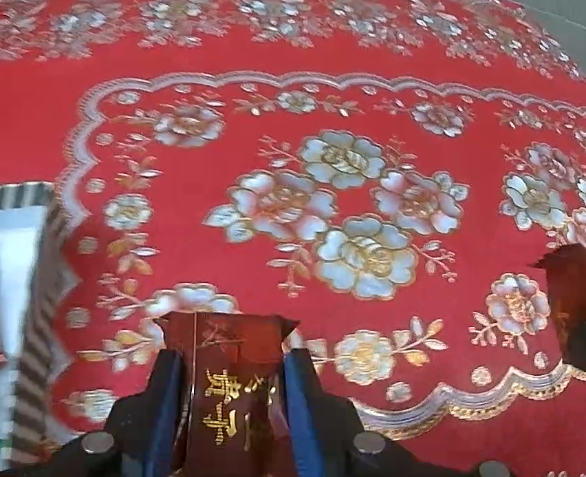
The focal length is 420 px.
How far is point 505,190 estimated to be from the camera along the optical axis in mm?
293

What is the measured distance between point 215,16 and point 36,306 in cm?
34.4

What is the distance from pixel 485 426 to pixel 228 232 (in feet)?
0.585

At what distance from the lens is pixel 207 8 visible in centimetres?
39.6

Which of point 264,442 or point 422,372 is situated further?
point 422,372

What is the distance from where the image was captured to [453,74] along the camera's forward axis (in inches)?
14.91

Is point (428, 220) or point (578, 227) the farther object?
point (578, 227)

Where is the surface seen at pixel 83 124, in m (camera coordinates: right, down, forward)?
(-0.151, -0.086, 0.274)

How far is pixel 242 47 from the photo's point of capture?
0.352 m

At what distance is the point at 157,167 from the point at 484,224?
221 mm

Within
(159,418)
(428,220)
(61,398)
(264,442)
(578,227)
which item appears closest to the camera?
(159,418)

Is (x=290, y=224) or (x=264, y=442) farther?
(x=290, y=224)

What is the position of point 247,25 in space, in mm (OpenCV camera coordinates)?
(-39, -212, 380)

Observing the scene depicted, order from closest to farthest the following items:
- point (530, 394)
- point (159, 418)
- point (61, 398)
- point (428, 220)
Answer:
point (159, 418) → point (61, 398) → point (530, 394) → point (428, 220)

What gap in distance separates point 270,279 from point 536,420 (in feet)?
0.576

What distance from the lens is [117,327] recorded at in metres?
0.194

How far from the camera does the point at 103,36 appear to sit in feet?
1.144

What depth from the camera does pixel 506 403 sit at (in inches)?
7.88

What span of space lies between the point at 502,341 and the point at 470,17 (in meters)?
0.460

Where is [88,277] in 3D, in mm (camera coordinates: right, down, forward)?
(-109, 21, 207)

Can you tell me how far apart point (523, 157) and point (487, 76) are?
0.121m

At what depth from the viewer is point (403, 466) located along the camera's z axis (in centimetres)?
7.2

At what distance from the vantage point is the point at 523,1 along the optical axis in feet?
1.936
